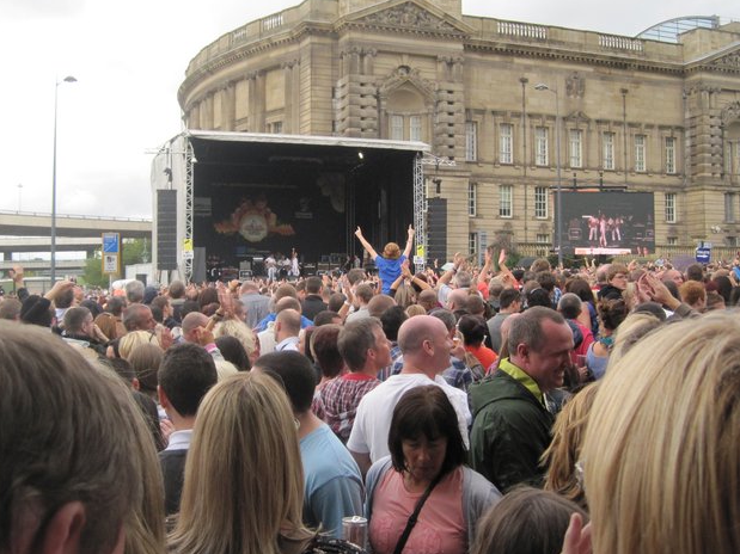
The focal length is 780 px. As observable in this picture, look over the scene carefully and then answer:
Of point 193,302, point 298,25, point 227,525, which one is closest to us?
point 227,525

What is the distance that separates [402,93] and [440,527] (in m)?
41.4

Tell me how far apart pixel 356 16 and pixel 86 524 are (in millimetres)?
42185

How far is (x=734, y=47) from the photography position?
51925mm

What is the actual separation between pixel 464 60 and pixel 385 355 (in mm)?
41810

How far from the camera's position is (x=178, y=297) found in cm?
1312

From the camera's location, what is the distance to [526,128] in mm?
48224

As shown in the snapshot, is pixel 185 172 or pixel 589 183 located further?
pixel 589 183

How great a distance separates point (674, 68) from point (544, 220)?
46.3 feet

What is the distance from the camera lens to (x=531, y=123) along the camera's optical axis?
1904 inches

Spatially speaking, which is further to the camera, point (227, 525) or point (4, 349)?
point (227, 525)

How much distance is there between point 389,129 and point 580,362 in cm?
3654

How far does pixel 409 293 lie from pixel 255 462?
24.4 ft

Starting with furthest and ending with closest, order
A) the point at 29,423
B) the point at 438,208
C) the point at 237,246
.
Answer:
the point at 237,246, the point at 438,208, the point at 29,423

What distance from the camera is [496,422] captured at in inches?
157

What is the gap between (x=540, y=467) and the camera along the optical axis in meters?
3.95

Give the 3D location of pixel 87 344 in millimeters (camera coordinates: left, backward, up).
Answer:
(2665, -7435, -635)

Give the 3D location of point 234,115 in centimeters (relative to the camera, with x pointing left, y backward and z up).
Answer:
(837, -4816, 1004)

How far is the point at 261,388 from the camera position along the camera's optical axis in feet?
9.37

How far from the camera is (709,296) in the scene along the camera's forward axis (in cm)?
883

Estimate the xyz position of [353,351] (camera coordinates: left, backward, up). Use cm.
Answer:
(11, -535, -51)

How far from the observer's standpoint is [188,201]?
22.8m

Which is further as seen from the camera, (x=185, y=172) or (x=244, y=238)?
(x=244, y=238)
